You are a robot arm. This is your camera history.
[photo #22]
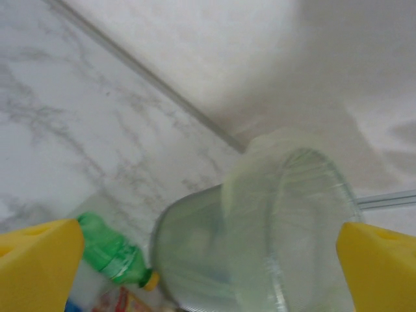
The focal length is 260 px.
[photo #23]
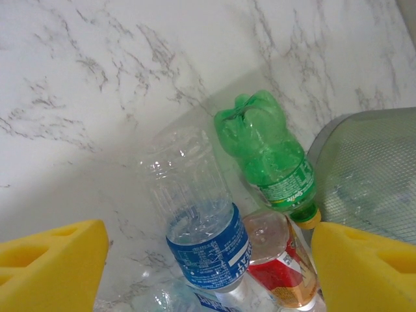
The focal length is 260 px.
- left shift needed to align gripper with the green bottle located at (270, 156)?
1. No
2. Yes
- 1. No
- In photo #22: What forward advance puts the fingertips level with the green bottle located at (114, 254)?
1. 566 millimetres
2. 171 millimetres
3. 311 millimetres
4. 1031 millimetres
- 2. 171 millimetres
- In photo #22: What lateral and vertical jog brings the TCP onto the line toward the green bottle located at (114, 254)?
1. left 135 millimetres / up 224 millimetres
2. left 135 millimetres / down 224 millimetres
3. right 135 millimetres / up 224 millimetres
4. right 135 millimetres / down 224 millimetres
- 2. left 135 millimetres / down 224 millimetres
